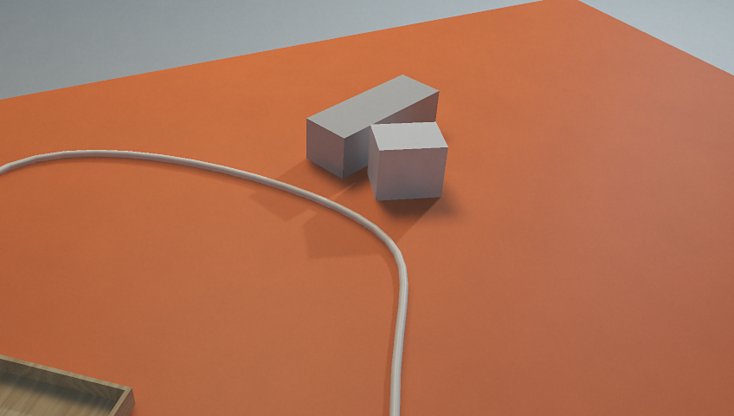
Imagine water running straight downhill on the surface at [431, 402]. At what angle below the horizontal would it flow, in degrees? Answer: roughly 0°
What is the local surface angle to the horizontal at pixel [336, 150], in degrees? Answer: roughly 90°
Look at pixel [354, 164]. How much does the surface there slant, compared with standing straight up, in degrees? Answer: roughly 0°
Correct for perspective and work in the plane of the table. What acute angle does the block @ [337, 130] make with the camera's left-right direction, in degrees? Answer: roughly 47°
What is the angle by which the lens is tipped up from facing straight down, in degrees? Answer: roughly 54°
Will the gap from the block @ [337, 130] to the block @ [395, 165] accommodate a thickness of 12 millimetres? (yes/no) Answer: no
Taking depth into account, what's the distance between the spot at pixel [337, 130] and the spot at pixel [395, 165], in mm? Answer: roughly 55 millimetres
